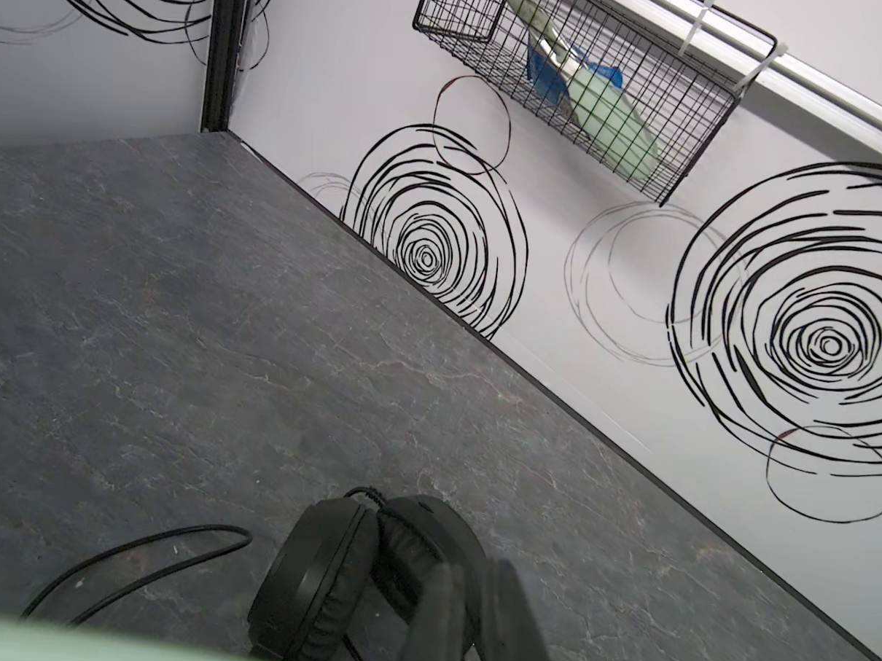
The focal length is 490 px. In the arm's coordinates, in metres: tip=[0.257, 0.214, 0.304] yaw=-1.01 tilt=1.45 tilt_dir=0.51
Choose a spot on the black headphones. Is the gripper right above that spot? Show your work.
Black headphones: pixel (352, 543)
Where the gripper would land: below the image
Error right in the image ≈ 0.009 m
Error up in the image ≈ 0.122 m
Image right, in the arm's axes = (cos(yaw), sin(yaw)) = (cos(-1.01), sin(-1.01)) = (0.532, -0.847)
Image up, in the arm's axes = (-sin(yaw), cos(yaw)) = (0.847, 0.532)
Move = error right × image right + error up × image up = 0.009 × (0.532, -0.847) + 0.122 × (0.847, 0.532) = (0.108, 0.057) m
Goal = tip + move = (0.257, 0.214) + (0.108, 0.057) = (0.365, 0.271) m
Length of the move = √(0.108² + 0.057²) = 0.122 m
Lined up (within 0.02 m)? 0.122 ≥ 0.02, so no
